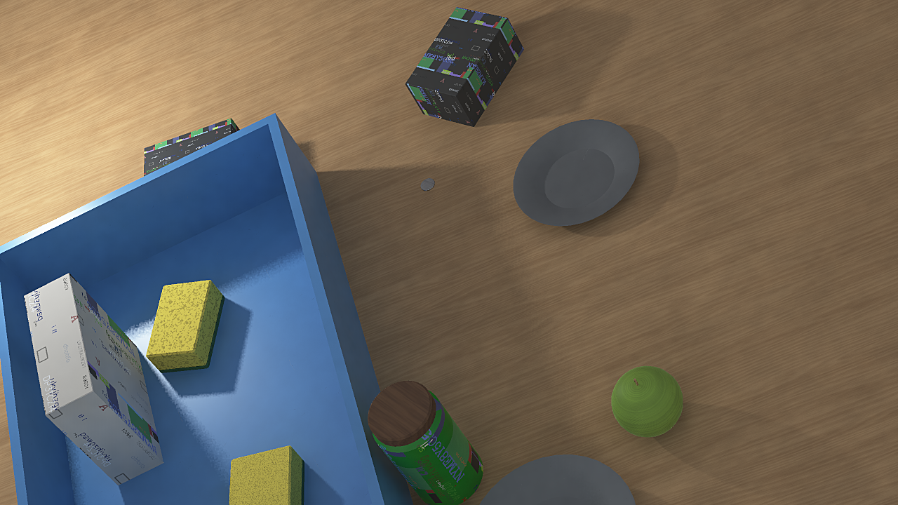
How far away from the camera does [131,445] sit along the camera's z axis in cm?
218.1

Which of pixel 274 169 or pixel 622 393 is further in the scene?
pixel 274 169

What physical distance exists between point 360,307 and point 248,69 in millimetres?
474

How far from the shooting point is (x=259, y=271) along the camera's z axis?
7.678 feet

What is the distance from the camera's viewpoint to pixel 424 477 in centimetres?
198.4

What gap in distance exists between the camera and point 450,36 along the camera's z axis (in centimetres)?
236.9

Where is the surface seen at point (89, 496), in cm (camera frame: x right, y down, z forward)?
(-41.9, 28.4, 223.4)

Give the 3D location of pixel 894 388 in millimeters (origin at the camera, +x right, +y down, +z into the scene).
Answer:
(447, 136, 1925)

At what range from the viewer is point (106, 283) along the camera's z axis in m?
2.428

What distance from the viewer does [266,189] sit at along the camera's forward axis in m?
2.391

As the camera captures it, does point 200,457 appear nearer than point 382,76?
Yes

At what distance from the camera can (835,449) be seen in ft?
6.264

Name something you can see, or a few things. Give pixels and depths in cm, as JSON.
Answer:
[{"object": "jar", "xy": [425, 444], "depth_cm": 194.3}, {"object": "sponge", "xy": [185, 327], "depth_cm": 227.8}]

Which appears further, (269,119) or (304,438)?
(269,119)

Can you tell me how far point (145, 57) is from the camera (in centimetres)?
266.3

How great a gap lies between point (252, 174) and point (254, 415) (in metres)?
0.324

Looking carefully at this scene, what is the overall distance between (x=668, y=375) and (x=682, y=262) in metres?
0.186

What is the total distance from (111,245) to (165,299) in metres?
0.128
